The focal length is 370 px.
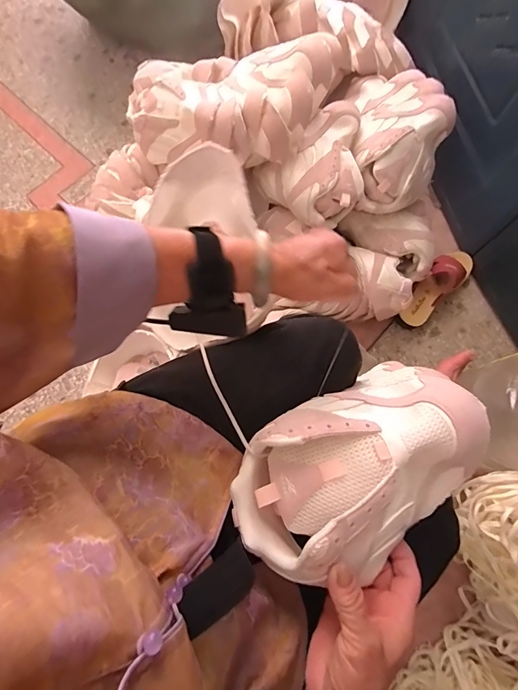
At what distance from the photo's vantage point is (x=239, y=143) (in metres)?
0.639

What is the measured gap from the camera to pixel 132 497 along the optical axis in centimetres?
30.2

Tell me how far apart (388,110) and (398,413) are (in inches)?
24.89

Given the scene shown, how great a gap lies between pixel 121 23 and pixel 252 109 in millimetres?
566

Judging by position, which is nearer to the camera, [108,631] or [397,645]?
[108,631]

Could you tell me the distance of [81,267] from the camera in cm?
24.5

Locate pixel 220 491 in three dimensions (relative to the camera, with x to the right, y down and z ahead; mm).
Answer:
(-36, 139, 352)

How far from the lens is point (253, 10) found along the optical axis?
774mm

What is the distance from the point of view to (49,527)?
0.202m

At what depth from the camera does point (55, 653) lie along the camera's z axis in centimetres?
15.7

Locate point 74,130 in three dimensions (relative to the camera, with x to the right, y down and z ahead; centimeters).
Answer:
(-50.2, -58.3, 100.5)

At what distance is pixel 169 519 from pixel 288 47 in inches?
30.87

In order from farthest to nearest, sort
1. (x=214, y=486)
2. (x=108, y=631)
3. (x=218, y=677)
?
(x=214, y=486)
(x=218, y=677)
(x=108, y=631)

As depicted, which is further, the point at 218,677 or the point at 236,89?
the point at 236,89

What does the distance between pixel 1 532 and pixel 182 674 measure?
120 millimetres

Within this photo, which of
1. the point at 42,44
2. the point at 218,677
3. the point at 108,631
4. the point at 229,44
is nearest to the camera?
the point at 108,631

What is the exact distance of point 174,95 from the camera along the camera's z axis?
2.167 feet

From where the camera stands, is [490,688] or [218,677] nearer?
[218,677]

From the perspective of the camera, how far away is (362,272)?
74.7 cm

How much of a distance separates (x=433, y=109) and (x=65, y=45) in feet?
3.518

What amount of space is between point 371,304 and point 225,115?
0.439m

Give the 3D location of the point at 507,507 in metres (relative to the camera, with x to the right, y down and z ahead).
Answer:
(0.373, 0.244, 0.554)

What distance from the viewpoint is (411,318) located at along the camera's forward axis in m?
0.822
